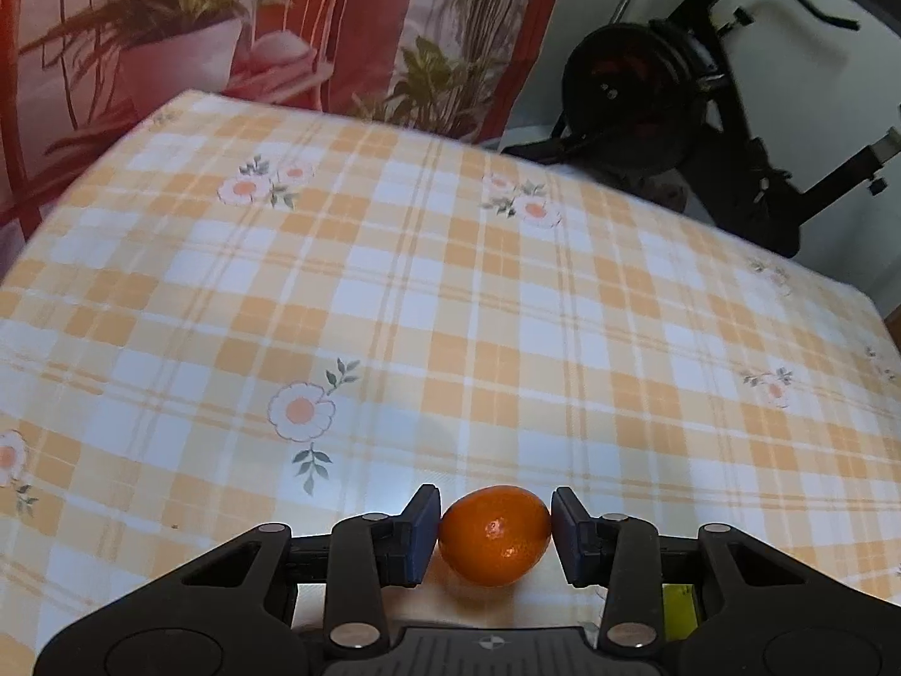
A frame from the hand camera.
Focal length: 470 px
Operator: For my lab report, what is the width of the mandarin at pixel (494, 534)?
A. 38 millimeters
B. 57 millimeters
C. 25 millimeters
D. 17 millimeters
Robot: A.
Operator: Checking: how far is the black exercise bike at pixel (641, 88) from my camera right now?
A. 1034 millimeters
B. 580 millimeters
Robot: A.
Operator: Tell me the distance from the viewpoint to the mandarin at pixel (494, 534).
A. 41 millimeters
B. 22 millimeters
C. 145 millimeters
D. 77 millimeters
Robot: C.
